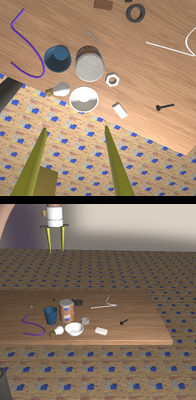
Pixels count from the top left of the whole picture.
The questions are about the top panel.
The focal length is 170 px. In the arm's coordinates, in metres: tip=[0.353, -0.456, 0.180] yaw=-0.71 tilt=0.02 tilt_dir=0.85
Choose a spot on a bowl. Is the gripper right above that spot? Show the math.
Bowl: at (83, 99)
Spot straight below the gripper: (79, 59)
Offset right in the image: about 0.008 m
Offset up in the image: about -0.163 m
Image right, in the arm's axes = (cos(yaw), sin(yaw)) = (cos(-0.71), sin(-0.71)) = (0.758, -0.652)
Image up, in the arm's axes = (-sin(yaw), cos(yaw)) = (0.652, 0.758)
Move = offset right * image right + offset up * image up = 0.008 * (0.758, -0.652) + (-0.163) * (0.652, 0.758) = (-0.100, -0.129) m
Target = tip + move = (0.353, -0.456) + (-0.100, -0.129) = (0.253, -0.585) m
Distance to move = sqrt((-0.100)^2 + (-0.129)^2) = 0.163 m
Lined up (within 0.02 m)? 0.163 >= 0.02, so no
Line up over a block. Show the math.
Block: at (103, 4)
Spot straight below the gripper: (79, 59)
Offset right in the image: about 0.067 m
Offset up in the image: about 0.123 m
Image right, in the arm's axes = (cos(yaw), sin(yaw)) = (cos(-0.71), sin(-0.71)) = (0.758, -0.652)
Image up, in the arm's axes = (-sin(yaw), cos(yaw)) = (0.652, 0.758)
Move = offset right * image right + offset up * image up = 0.067 * (0.758, -0.652) + 0.123 * (0.652, 0.758) = (0.131, 0.050) m
Target = tip + move = (0.353, -0.456) + (0.131, 0.050) = (0.484, -0.406) m
Distance to move = sqrt(0.131^2 + 0.050^2) = 0.140 m
Lined up before the move (within 0.02 m)? 0.140 >= 0.02, so no
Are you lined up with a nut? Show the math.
Nut: at (113, 82)
Spot straight below the gripper: (79, 59)
Offset right in the image: about 0.104 m
Offset up in the image: about -0.104 m
Image right, in the arm's axes = (cos(yaw), sin(yaw)) = (cos(-0.71), sin(-0.71)) = (0.758, -0.652)
Image up, in the arm's axes = (-sin(yaw), cos(yaw)) = (0.652, 0.758)
Move = offset right * image right + offset up * image up = 0.104 * (0.758, -0.652) + (-0.104) * (0.652, 0.758) = (0.011, -0.147) m
Target = tip + move = (0.353, -0.456) + (0.011, -0.147) = (0.364, -0.603) m
Distance to move = sqrt(0.011^2 + (-0.147)^2) = 0.147 m
Lined up (within 0.02 m)? 0.147 >= 0.02, so no
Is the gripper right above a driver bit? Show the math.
Driver bit: at (92, 36)
Spot straight below the gripper: (79, 59)
Offset right in the image: about 0.039 m
Offset up in the image: about 0.040 m
Image right, in the arm's axes = (cos(yaw), sin(yaw)) = (cos(-0.71), sin(-0.71)) = (0.758, -0.652)
Image up, in the arm's axes = (-sin(yaw), cos(yaw)) = (0.652, 0.758)
Move = offset right * image right + offset up * image up = 0.039 * (0.758, -0.652) + 0.040 * (0.652, 0.758) = (0.056, 0.005) m
Target = tip + move = (0.353, -0.456) + (0.056, 0.005) = (0.409, -0.451) m
Distance to move = sqrt(0.056^2 + 0.005^2) = 0.056 m
Lined up (within 0.02 m)? 0.056 >= 0.02, so no
